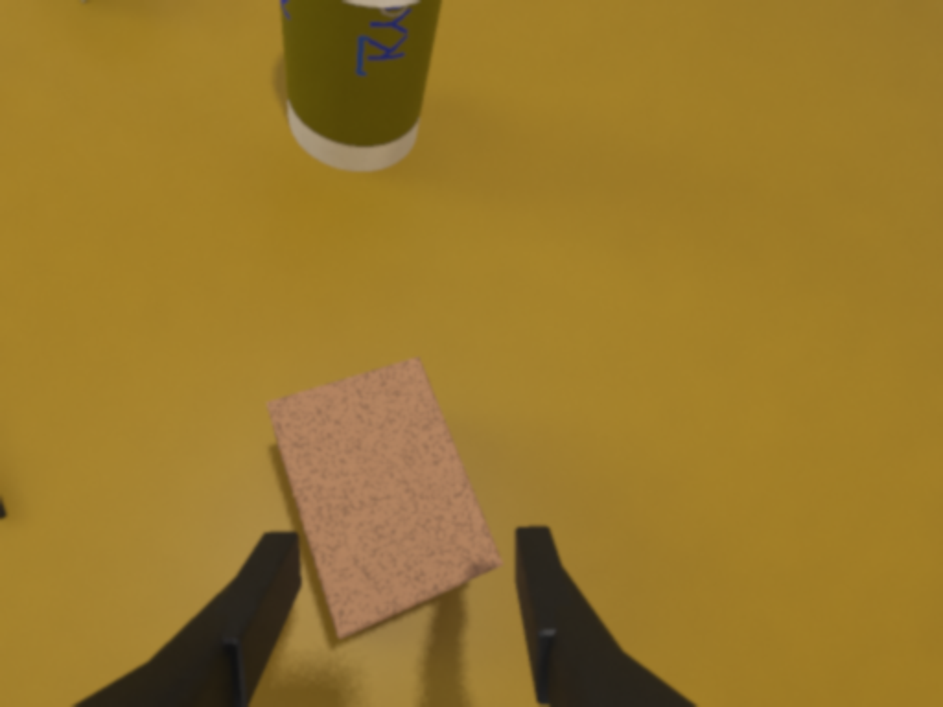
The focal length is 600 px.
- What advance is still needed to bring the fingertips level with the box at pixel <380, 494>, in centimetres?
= 4.1
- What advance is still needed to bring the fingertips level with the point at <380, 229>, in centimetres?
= 14.5
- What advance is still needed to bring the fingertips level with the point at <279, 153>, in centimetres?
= 15.6
